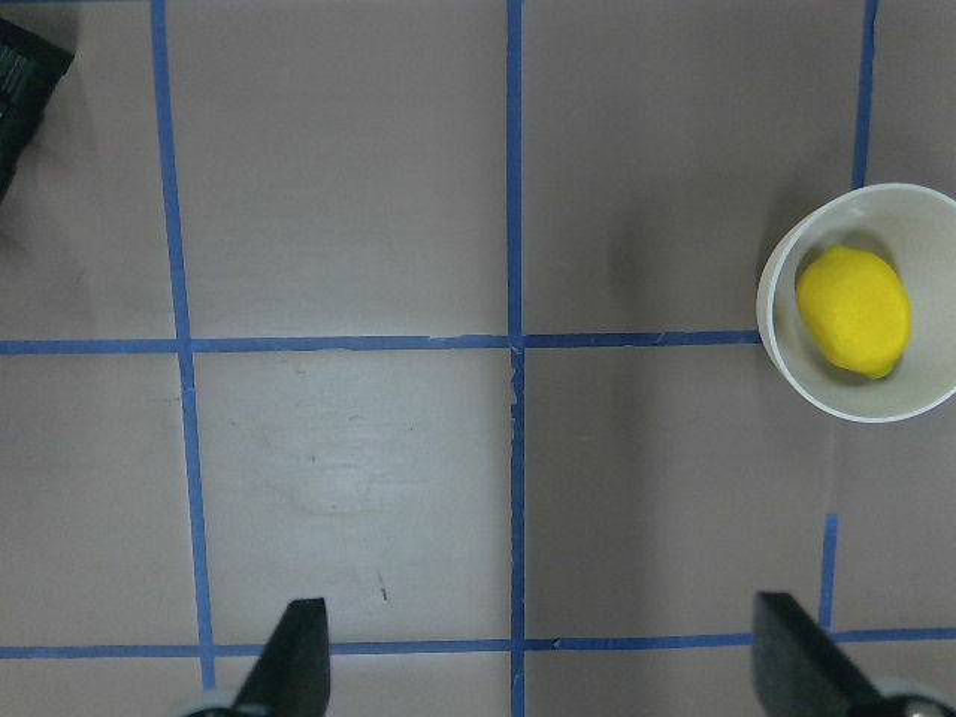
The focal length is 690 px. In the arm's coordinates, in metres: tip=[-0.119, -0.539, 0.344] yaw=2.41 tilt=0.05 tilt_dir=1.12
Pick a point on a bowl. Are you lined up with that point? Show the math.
Bowl: at (904, 223)
Where the gripper would land: (492, 367)
Error right in the image ~ 0.276 m
Error up in the image ~ 0.098 m
Image right, in the arm's axes = (cos(yaw), sin(yaw)) = (cos(2.41), sin(2.41)) = (-0.744, 0.668)
Image up, in the arm's axes = (-sin(yaw), cos(yaw)) = (-0.668, -0.744)
Move = error right * image right + error up * image up = 0.276 * (-0.744, 0.668) + 0.098 * (-0.668, -0.744) = (-0.271, 0.111) m
Target = tip + move = (-0.119, -0.539) + (-0.271, 0.111) = (-0.390, -0.428) m
Length of the move = sqrt((-0.271)**2 + 0.111**2) = 0.293 m
Lined up (within 0.02 m)? 0.293 >= 0.02, so no
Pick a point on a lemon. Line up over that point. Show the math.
Lemon: at (852, 295)
Where the gripper would land: (492, 367)
Error right in the image ~ 0.231 m
Error up in the image ~ 0.053 m
Image right, in the arm's axes = (cos(yaw), sin(yaw)) = (cos(2.41), sin(2.41)) = (-0.744, 0.668)
Image up, in the arm's axes = (-sin(yaw), cos(yaw)) = (-0.668, -0.744)
Move = error right * image right + error up * image up = 0.231 * (-0.744, 0.668) + 0.053 * (-0.668, -0.744) = (-0.207, 0.115) m
Target = tip + move = (-0.119, -0.539) + (-0.207, 0.115) = (-0.326, -0.424) m
Length of the move = sqrt((-0.207)**2 + 0.115**2) = 0.237 m
Lined up before the move (within 0.02 m)? 0.237 >= 0.02, so no
